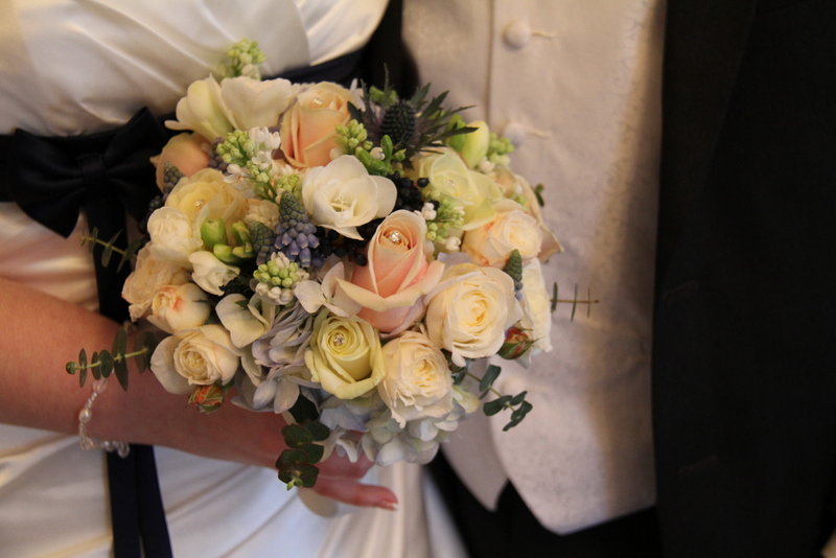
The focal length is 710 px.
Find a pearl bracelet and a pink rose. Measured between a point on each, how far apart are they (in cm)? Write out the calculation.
Pearl bracelet: pixel (89, 417), depth: about 50.8 cm
Pink rose: pixel (395, 273), depth: about 38.5 cm
Offset in the image plane: about 24.5 cm
Depth offset = 50.8 - 38.5 = 12.3 cm
Total distance = sqrt(offset in the image plane^2 + depth offset^2) = sqrt(24.5^2 + 12.3^2) = 27.4 cm
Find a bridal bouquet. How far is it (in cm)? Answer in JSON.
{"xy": [341, 263], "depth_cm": 40.4}
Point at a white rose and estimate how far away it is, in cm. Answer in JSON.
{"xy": [471, 311], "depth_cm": 39.2}
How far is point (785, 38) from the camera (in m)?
0.521
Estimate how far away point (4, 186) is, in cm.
48.0
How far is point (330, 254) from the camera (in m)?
0.406
